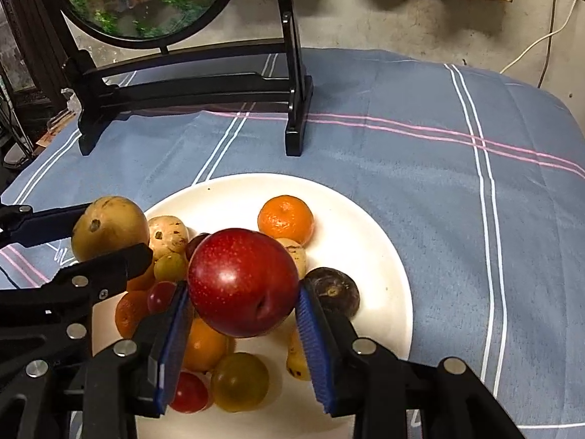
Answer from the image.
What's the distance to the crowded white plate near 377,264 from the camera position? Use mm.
About 217 millimeters.

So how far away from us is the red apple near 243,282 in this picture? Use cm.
About 10.0 centimeters.

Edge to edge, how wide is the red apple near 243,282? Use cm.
About 4.1 centimeters.

